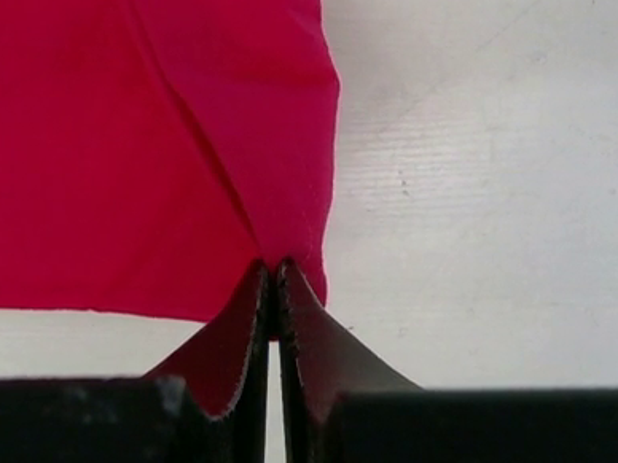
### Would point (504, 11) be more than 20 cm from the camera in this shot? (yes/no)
yes

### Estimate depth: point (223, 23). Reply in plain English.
About 21.8 cm from the camera.

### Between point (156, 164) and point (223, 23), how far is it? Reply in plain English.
Around 8.3 cm.

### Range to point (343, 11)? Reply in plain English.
Looks like 26.2 cm.

